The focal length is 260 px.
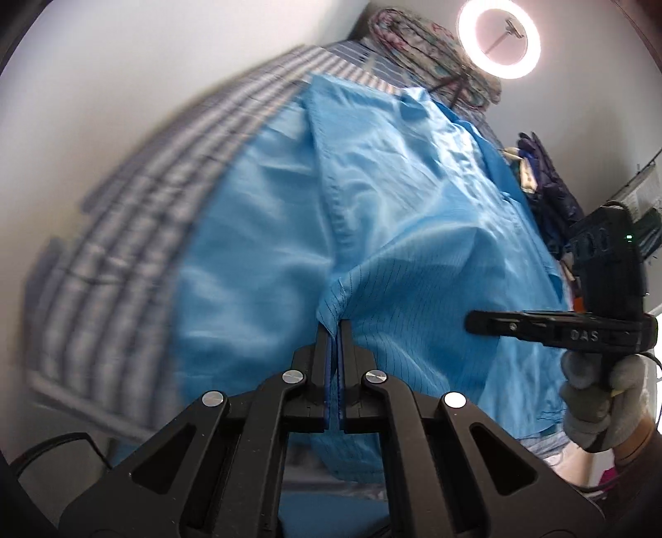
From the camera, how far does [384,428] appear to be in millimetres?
62

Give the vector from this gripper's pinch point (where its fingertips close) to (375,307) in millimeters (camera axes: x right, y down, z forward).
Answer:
(24, -11, 7)

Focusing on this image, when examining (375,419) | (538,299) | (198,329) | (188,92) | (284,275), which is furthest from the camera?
(538,299)

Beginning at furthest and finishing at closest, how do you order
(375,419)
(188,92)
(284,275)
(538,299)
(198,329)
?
(538,299) → (188,92) → (284,275) → (198,329) → (375,419)

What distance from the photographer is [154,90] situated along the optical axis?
0.157 meters

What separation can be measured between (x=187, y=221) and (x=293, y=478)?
0.191 meters

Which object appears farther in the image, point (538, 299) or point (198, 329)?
point (538, 299)

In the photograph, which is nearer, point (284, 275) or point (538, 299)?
point (284, 275)

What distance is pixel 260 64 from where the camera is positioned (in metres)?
0.335

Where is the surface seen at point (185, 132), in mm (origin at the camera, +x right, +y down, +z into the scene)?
(-142, -128, 197)

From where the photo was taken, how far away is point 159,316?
13.0 cm

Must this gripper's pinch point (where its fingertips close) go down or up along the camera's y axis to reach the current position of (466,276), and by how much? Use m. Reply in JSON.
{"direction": "up", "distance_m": 0.026}

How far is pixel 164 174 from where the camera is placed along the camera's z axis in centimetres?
17.0

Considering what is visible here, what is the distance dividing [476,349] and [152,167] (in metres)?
0.288

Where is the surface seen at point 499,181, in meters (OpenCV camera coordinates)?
(0.418, -0.203, 0.515)

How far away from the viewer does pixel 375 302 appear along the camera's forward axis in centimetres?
13.6

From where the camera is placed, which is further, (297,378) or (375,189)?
(375,189)

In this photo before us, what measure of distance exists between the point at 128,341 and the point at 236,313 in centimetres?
7.5

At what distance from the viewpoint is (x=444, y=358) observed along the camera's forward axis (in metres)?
0.148

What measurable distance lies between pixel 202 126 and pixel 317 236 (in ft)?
0.564

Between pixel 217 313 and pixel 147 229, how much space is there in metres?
0.085

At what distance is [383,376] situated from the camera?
76 mm

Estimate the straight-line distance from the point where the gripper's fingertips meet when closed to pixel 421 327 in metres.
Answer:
0.057

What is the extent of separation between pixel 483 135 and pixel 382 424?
4.411 feet

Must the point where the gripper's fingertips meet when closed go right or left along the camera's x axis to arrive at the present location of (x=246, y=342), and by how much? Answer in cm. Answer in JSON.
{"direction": "left", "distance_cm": 4.8}

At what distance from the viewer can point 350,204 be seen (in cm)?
18.6

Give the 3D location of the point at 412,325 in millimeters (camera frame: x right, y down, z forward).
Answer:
(48, 37, 144)
